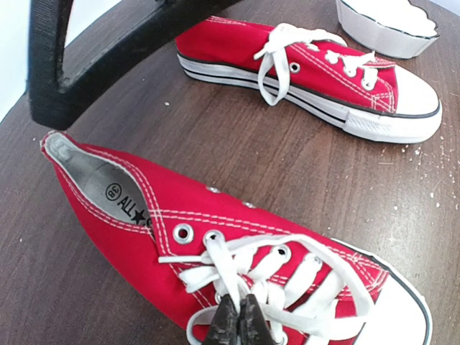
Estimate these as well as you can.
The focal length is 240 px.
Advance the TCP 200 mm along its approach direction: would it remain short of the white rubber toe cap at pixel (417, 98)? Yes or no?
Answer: no
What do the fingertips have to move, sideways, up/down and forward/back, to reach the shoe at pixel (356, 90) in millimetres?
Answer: That's 83 mm to the right, 83 mm up and 99 mm forward.
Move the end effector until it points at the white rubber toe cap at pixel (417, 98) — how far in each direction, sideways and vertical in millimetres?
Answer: Translate 135 mm to the right and 85 mm up.
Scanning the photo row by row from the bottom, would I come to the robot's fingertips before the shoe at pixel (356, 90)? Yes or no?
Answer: Yes.
